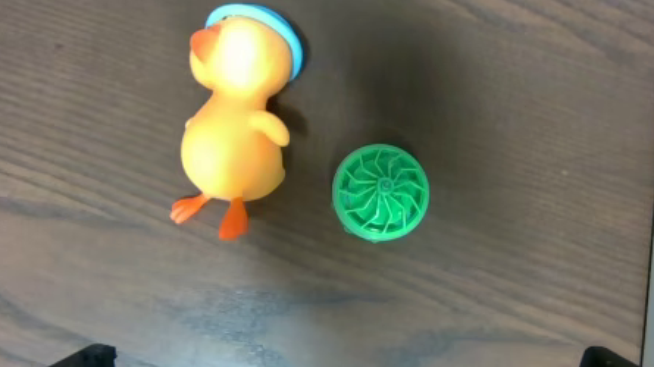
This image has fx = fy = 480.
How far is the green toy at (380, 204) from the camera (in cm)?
25.7
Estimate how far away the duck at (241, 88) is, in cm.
24.3
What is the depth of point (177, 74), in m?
0.279
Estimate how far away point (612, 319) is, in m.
0.278
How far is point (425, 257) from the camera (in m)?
0.274
